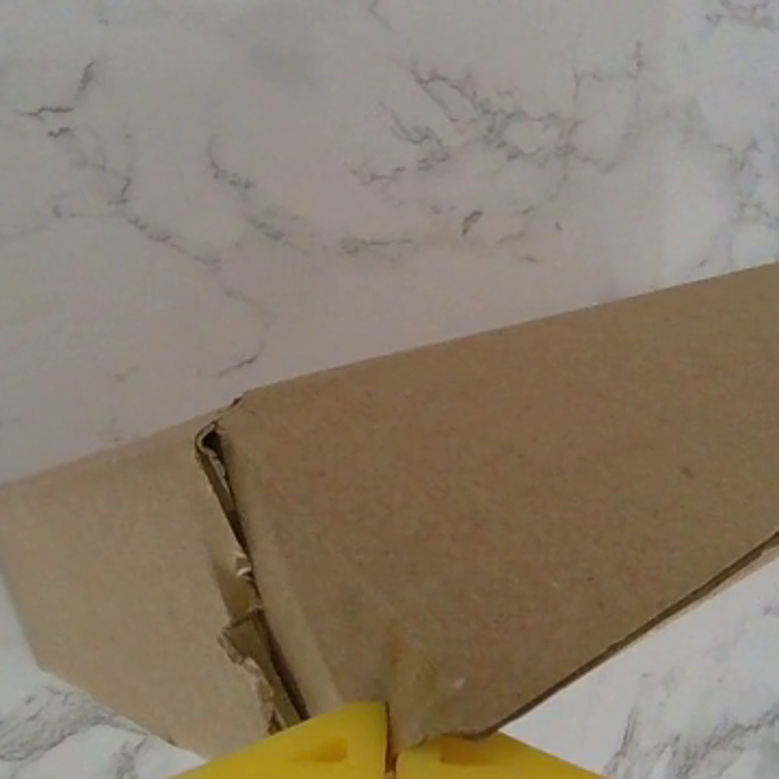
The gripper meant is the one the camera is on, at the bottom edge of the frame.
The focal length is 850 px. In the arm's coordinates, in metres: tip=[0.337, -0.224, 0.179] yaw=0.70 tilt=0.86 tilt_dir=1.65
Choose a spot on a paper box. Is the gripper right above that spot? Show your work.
Paper box: at (624, 472)
Where the gripper would land: (209, 707)
Offset right in the picture ≈ 0.031 m
Offset up in the picture ≈ 0.034 m
Picture right, in the arm's axes = (cos(yaw), sin(yaw)) = (cos(0.70), sin(0.70)) = (0.765, 0.644)
Picture up, in the arm's axes = (-sin(yaw), cos(yaw)) = (-0.644, 0.765)
Move = offset right * picture right + offset up * picture up = 0.031 * (0.765, 0.644) + 0.034 * (-0.644, 0.765) = (0.002, 0.046) m
Goal = tip + move = (0.337, -0.224) + (0.002, 0.046) = (0.339, -0.178) m
Length of the move = sqrt(0.002^2 + 0.046^2) = 0.046 m
Lined up (within 0.02 m)? 0.046 >= 0.02, so no
